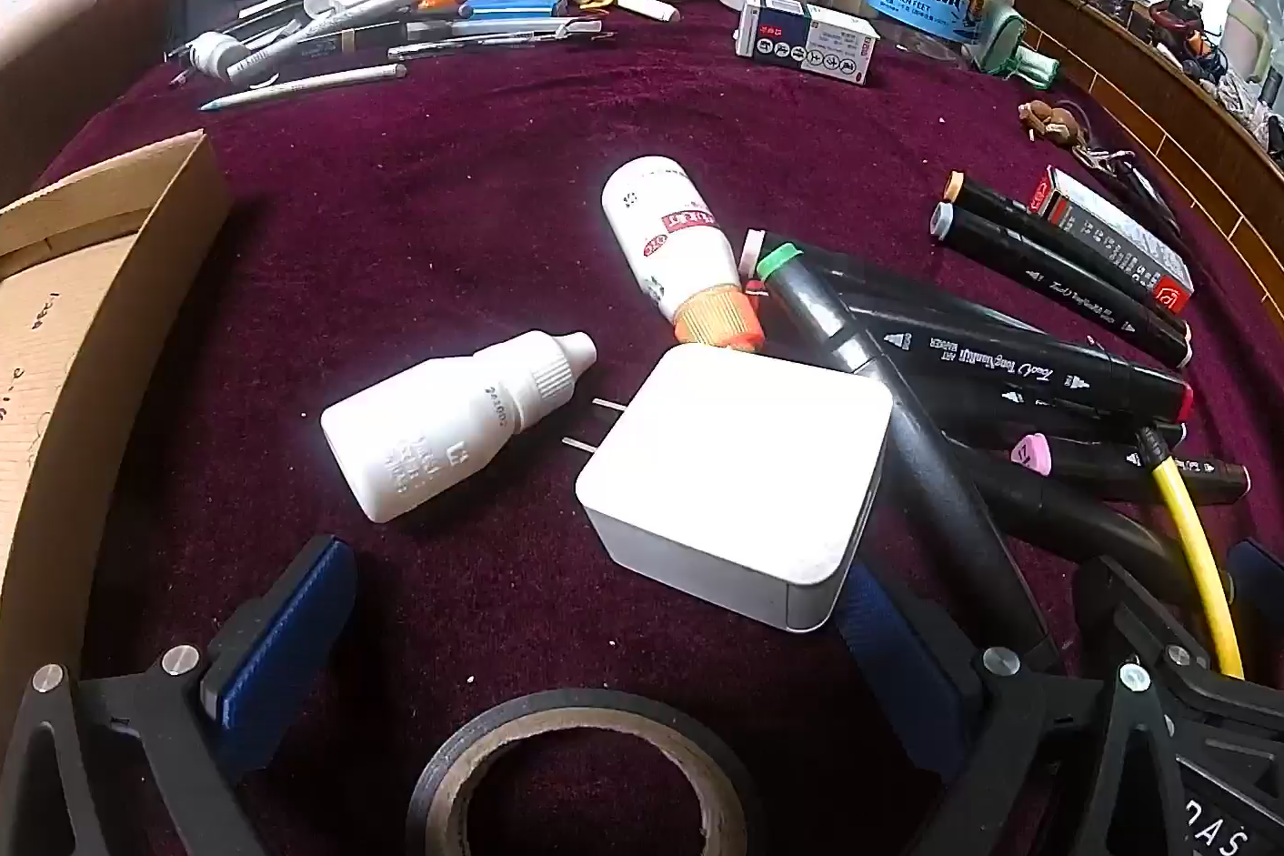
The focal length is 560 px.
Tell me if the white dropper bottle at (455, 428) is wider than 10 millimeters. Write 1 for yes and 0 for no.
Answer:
1
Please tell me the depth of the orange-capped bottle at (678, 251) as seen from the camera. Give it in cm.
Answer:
13.8 centimeters
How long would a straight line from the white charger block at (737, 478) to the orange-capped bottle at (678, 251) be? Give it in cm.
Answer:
7.0 centimeters
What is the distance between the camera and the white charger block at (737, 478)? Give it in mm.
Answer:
89 millimeters
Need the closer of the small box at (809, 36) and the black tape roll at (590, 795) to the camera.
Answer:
the black tape roll
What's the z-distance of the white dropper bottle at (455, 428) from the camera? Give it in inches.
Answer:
4.2 inches
